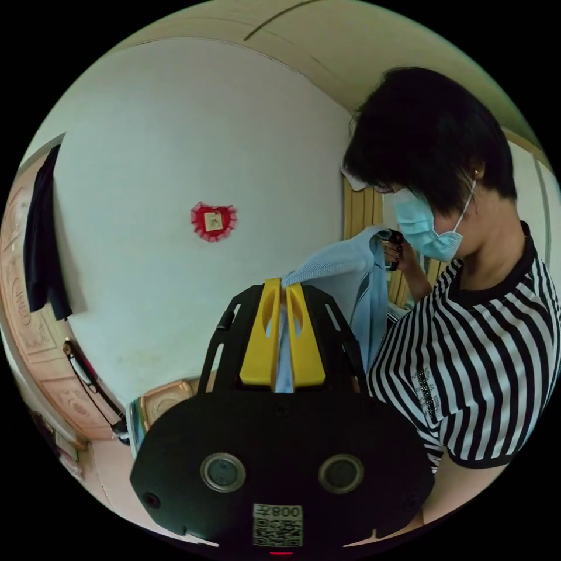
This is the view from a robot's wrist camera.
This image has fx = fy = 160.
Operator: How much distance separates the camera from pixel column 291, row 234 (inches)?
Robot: roughly 47.3 in
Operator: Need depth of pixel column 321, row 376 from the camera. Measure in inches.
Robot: roughly 2.5 in
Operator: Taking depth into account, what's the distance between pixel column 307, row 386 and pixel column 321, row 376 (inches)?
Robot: roughly 0.3 in
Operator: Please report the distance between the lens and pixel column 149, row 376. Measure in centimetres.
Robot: roughly 74.7 cm
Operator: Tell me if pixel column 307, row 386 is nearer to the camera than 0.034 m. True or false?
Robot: false
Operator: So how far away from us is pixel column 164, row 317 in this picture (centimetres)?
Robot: roughly 78.2 cm
